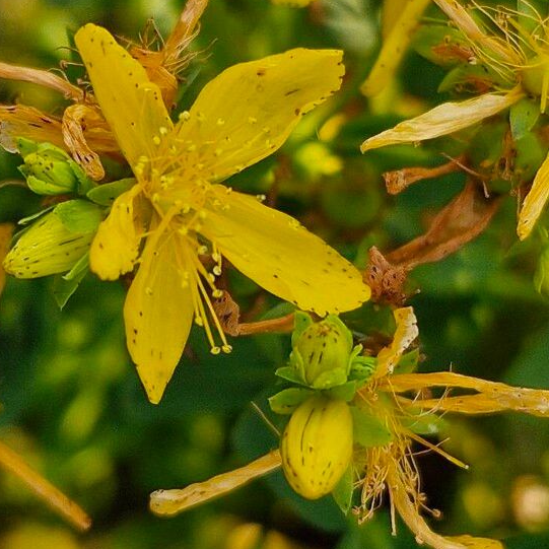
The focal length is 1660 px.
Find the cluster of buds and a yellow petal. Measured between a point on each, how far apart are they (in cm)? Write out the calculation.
Cluster of buds: pixel (322, 406), depth ≈ 10.0 cm
Yellow petal: pixel (282, 256), depth ≈ 10.3 cm
Gap in the image plane ≈ 0.9 cm
Depth gap = 10.3 − 10.0 = 0.3 cm
Total distance = √(gap in the image plane² + depth gap²) = √(0.9² + 0.3²) = 0.9 cm
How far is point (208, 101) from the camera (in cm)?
10.1
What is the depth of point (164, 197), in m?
0.103
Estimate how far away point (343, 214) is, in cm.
12.7
